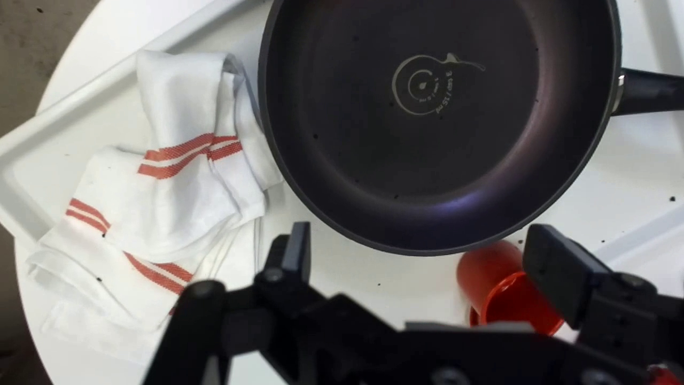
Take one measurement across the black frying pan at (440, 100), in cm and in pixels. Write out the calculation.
True size ≈ 29.8 cm
Edge pixels: (265, 127), (604, 127)
Size in pixels = 604 − 265 = 339 px
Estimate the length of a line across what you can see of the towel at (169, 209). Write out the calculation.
True size ≈ 18.3 cm
Edge pixels: (86, 165), (256, 256)
Size in pixels = √((256 − 86)² + (256 − 165)²) = 193 px
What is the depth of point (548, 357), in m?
0.09
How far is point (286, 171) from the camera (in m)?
0.35
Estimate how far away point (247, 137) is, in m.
0.38
